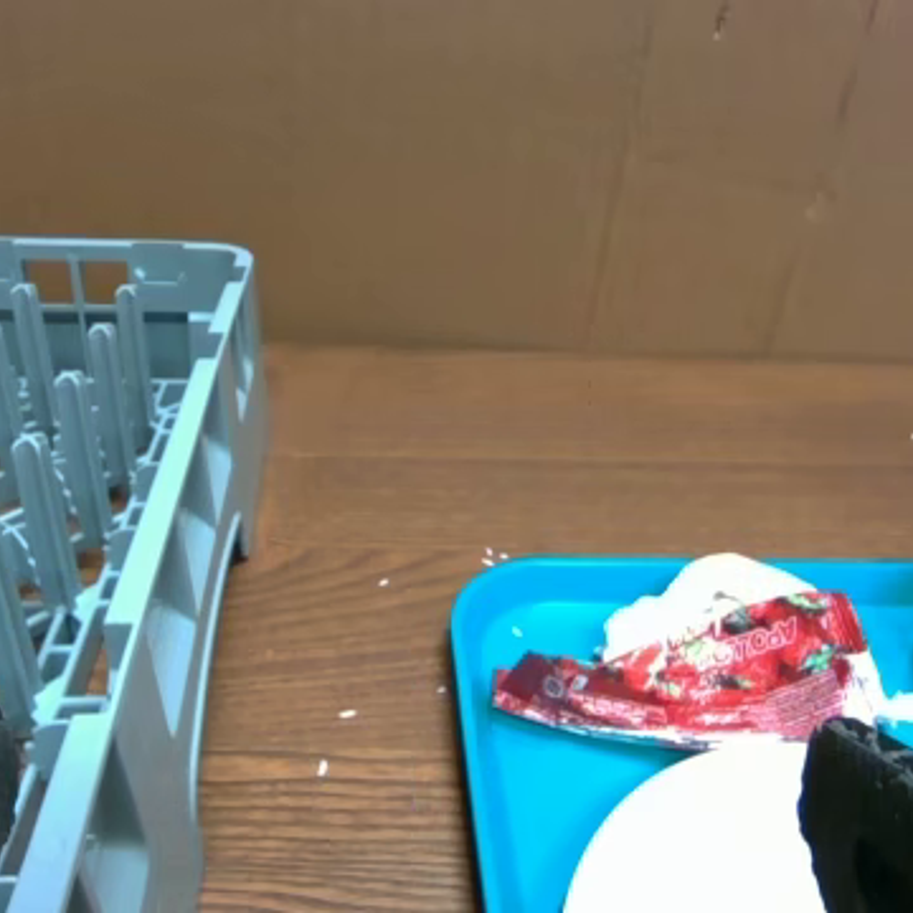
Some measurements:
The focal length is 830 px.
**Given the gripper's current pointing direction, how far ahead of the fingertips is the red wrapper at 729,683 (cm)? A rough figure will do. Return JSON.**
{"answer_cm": 16}

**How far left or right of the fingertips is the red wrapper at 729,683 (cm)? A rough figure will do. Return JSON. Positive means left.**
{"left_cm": -12}

